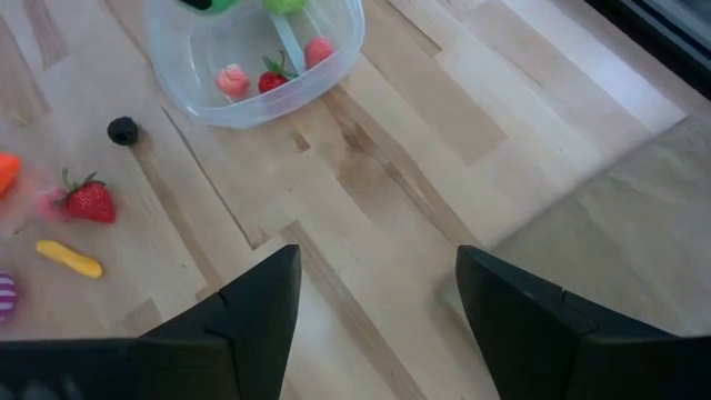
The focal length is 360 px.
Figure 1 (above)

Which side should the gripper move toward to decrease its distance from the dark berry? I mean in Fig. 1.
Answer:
left
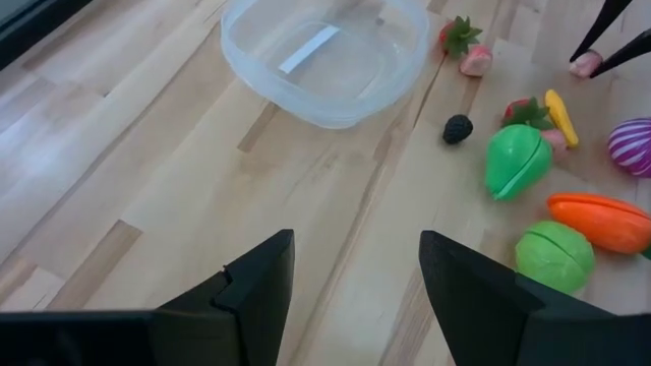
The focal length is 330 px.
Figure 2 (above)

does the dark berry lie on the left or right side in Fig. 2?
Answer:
right
